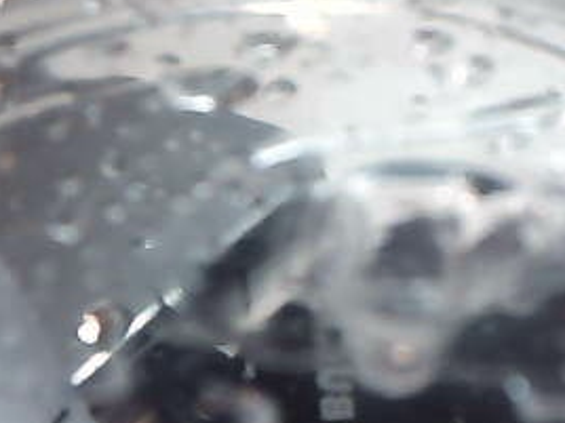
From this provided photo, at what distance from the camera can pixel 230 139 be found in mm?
243

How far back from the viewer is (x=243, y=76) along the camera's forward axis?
264 mm

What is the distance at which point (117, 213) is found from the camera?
22.9 cm

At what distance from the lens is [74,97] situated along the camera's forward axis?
0.263 m

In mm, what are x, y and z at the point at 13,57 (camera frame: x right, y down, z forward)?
(-75, -44, 285)

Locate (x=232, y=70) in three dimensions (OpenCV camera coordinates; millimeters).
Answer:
(-13, -39, 266)

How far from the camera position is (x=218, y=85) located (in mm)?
261

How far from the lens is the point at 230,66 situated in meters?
0.268

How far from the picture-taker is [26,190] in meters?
0.238

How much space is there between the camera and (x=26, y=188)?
0.238m

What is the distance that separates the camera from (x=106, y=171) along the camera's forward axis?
23.9 cm
